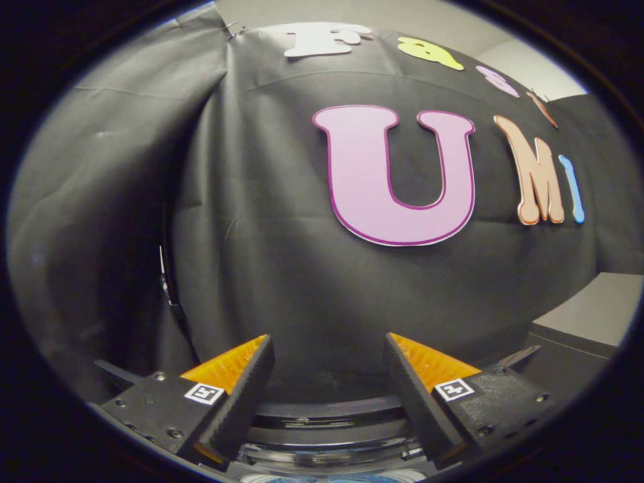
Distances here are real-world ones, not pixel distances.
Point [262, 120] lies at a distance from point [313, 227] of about 23.6 cm.
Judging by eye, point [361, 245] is 31.6 cm from the camera.
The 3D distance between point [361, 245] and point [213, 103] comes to 40.8 cm.
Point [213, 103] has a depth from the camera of 29.7 cm.
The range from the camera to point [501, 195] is 31.9 cm.
